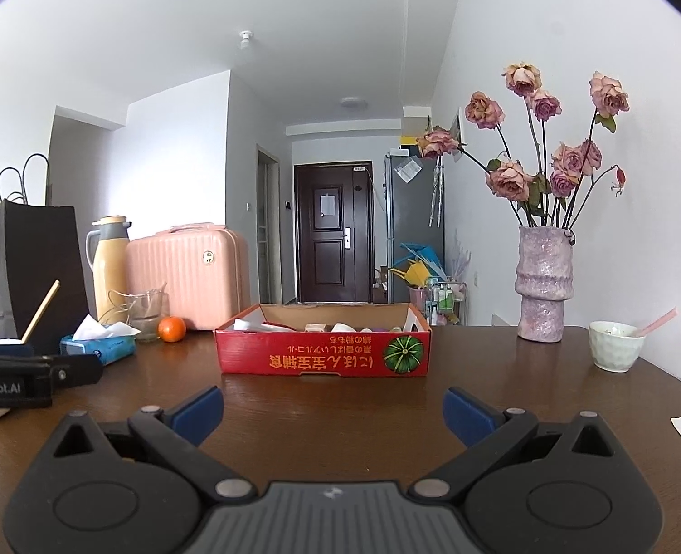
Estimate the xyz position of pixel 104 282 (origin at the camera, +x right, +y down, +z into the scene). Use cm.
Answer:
(-63.1, -0.1, 74.6)

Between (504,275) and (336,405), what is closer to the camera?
(336,405)

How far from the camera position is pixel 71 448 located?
5.6 cm

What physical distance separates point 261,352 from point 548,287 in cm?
55.7

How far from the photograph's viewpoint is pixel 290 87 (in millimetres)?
3348

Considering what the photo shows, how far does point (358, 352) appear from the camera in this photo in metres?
0.479

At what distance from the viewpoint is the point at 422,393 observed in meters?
0.425

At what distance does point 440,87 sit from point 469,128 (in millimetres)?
1183

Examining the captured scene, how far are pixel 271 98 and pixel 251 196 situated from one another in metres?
1.285

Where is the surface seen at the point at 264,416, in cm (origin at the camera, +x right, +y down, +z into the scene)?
(-9.1, 16.4, 36.9)

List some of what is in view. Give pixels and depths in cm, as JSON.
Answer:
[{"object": "shallow red cardboard box", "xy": [324, 356], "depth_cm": 48.3}]

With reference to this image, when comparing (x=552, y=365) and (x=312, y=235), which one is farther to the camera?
(x=312, y=235)

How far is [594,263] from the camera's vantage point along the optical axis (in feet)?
2.268

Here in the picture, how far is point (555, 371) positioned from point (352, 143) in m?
4.821

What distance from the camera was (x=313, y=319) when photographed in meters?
0.709

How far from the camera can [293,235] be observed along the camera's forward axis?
499.8cm

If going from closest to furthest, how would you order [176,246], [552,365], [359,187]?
[552,365] < [176,246] < [359,187]

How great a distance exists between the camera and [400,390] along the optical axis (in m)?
0.438
